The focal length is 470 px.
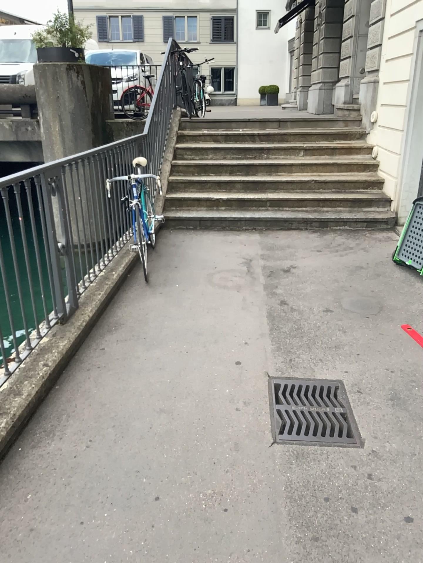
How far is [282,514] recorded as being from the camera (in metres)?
1.82

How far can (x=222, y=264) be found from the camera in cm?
455

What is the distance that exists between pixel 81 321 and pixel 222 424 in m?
1.26

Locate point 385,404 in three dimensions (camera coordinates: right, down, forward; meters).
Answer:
(0.91, 0.68, 2.45)

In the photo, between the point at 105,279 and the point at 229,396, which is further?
the point at 105,279

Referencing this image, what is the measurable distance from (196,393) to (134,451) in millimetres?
523

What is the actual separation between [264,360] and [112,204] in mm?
2153

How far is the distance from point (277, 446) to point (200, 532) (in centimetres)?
58

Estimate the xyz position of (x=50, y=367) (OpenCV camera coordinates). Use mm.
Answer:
(-892, 514, 2619)

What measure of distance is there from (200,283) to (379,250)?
1981mm

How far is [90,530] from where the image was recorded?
5.74 ft

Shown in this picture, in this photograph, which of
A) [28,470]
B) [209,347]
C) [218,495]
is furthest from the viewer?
[209,347]

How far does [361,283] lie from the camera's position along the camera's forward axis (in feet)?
13.2

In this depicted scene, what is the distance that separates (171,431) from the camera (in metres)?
2.28

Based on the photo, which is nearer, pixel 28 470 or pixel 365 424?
pixel 28 470

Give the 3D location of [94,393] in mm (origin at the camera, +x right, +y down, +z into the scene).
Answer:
(-630, 645, 2555)

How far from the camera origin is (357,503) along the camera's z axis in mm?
1861

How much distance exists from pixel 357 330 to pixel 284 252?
1.74 m

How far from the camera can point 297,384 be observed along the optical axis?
2.67 metres

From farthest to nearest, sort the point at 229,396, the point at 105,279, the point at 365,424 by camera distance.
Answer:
the point at 105,279 > the point at 229,396 > the point at 365,424

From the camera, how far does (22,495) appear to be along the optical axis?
1.91 meters

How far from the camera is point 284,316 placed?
3475mm

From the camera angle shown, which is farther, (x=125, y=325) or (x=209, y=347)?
(x=125, y=325)
